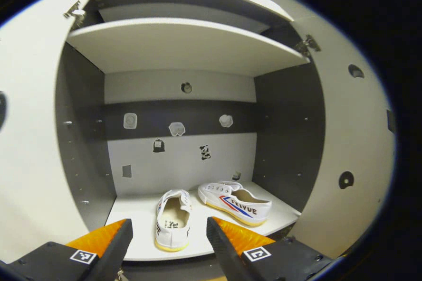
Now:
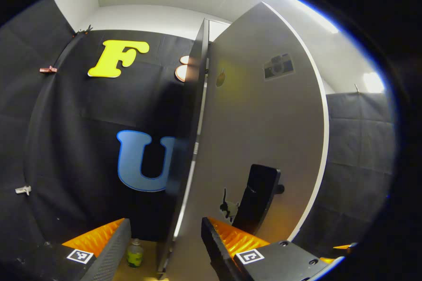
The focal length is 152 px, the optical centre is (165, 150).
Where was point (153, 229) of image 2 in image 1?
hidden
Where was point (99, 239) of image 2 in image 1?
on the gripper
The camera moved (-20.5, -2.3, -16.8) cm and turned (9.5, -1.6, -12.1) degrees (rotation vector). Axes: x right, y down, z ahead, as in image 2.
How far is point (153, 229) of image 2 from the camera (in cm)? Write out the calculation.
Match in image 1: hidden, so can't triangulate
Depth ≈ 71.8 cm
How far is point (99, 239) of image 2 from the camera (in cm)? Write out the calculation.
Match in image 1: it moves with the camera, so can't triangulate
Depth ≈ 9.2 cm
